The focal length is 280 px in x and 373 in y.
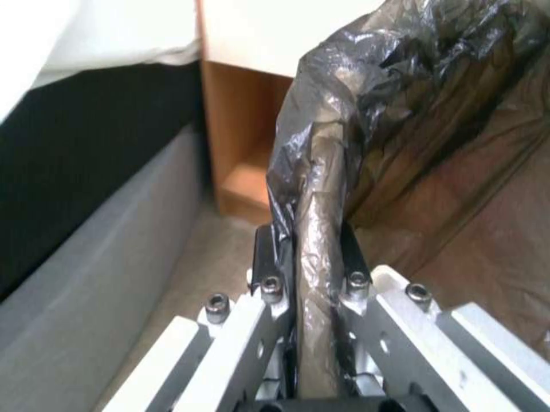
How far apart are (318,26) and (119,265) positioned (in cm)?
36.7

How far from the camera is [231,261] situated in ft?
1.902

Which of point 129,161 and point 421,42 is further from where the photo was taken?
point 129,161

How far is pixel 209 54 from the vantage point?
1.439 feet

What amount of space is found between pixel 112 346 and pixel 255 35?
1.293 feet

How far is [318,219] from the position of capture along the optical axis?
10.9 centimetres

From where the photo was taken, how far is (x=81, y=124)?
0.321 meters

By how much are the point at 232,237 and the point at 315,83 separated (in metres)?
0.505

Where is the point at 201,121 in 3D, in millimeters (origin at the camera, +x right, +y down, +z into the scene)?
(-151, -136, 580)

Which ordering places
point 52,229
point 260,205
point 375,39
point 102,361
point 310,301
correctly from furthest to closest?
point 260,205 > point 102,361 > point 52,229 > point 375,39 > point 310,301

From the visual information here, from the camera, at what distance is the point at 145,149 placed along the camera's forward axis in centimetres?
43.9

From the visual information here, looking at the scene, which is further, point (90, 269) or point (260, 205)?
point (260, 205)

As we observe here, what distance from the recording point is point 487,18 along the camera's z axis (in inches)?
5.56

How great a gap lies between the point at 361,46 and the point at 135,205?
38.4cm

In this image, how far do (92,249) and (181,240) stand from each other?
0.222m

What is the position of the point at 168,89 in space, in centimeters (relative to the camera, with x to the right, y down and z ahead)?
(-17.2, -14.5, 45.4)

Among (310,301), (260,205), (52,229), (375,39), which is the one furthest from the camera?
(260,205)

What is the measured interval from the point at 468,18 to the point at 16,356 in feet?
1.397

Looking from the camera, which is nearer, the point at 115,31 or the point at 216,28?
the point at 115,31

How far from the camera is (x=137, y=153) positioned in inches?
16.68

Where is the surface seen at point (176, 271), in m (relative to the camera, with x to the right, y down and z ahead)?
(-0.193, 0.089, 0.552)

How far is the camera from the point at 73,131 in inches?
12.27

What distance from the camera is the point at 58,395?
0.341m
